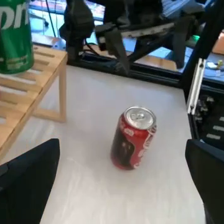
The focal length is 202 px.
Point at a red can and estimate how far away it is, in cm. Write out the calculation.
Pixel: (134, 138)
Edge pixels: (115, 133), (150, 143)
Size in pixels = sqrt((150 - 115)^2 + (143 - 133)^2) = 36 px
Physical size: about 6.1 cm
Distance = focal length * physical size / size in pixels = 202 * 6.1 / 36 = 34.2 cm
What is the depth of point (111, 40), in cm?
33.8
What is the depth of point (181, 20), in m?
0.321
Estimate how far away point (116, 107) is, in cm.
52.9
